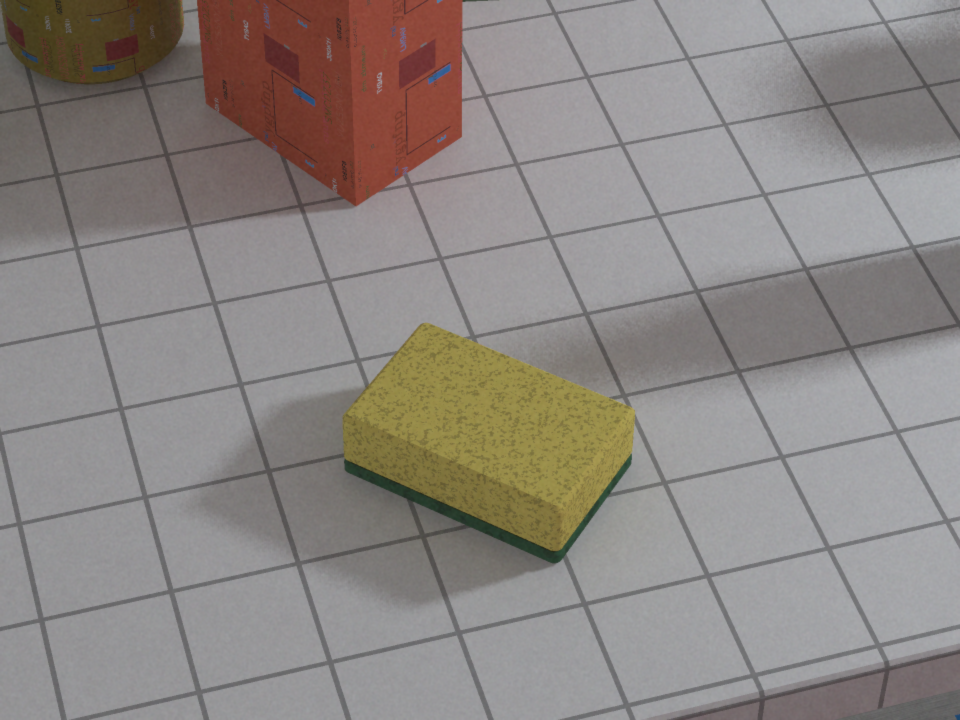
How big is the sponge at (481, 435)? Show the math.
True size: about 9.9 cm
Endpoints: (368, 385), (609, 493)
Size in the image = sqrt((609 - 368)^2 + (493 - 385)^2) = 264 px
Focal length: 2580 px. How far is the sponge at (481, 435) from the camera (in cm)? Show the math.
Distance = focal length * true size / size in the image = 2580 * 9.9 / 264 = 96.8 cm
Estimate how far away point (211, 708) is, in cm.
90.0
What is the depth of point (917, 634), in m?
0.926
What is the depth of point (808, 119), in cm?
112.6
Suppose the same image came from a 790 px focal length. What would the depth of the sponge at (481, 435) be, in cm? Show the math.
Distance = focal length * true size / size in the image = 790 * 9.9 / 264 = 29.6 cm
